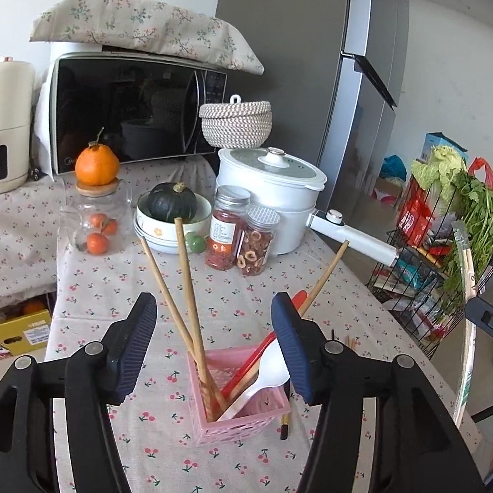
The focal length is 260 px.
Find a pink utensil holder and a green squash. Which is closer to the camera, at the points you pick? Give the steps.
Pink utensil holder: pixel (270, 403), depth: about 19.6 cm
Green squash: pixel (168, 201), depth: about 47.2 cm
Compare the depths: 19.6 < 47.2
Answer: pink utensil holder
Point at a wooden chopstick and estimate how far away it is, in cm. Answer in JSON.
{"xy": [180, 323], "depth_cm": 20.6}
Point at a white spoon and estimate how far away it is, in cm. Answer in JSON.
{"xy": [272, 375], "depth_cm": 19.2}
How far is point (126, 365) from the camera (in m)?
0.065
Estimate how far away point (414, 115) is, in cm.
189.0
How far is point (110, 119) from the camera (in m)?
0.480
